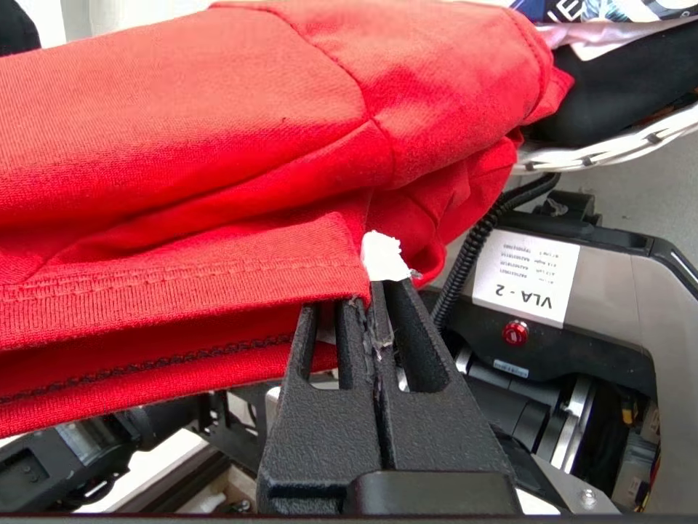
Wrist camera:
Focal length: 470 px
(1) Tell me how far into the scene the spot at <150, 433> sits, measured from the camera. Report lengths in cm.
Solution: around 51.2 centimeters
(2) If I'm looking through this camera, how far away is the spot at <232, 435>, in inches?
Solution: around 23.0 inches
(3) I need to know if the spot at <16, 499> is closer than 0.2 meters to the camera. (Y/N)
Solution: N
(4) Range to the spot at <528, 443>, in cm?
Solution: around 45.0 centimeters
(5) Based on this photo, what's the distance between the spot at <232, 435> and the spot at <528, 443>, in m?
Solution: around 0.347 meters
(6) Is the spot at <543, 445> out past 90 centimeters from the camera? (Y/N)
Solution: N
